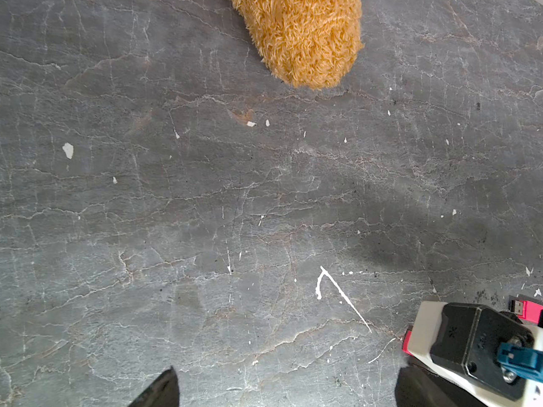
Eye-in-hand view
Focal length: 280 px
Q: Is it untrue that the teddy bear is not right of the pink drive?
A: No
Q: On which side should I place a label so it sits over the pink drive, right or left?
A: Right
